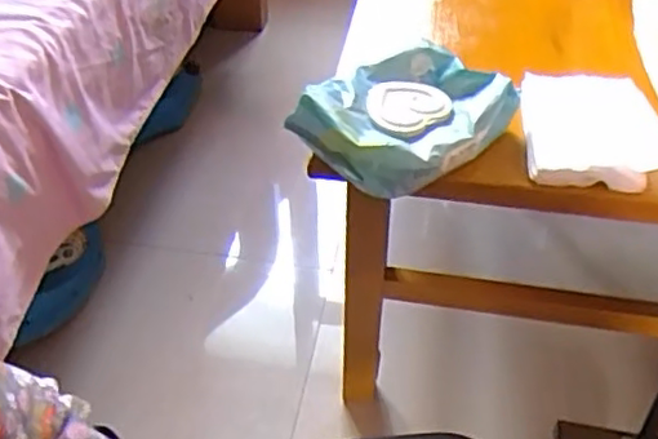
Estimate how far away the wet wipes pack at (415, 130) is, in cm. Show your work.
Opposite edges: (316, 157), (512, 81)
Real size ≈ 19.8 cm
Size in the image = sqrt((512 - 316)^2 + (157 - 81)^2) = 210 px
Focal length ≈ 760 px
Depth = focal length * real size / size in the image = 760 * 19.8 / 210 = 71.7 cm
